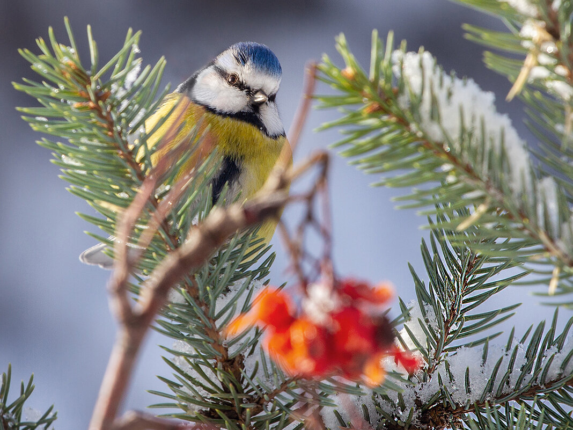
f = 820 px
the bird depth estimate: 273 mm
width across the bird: 47 mm
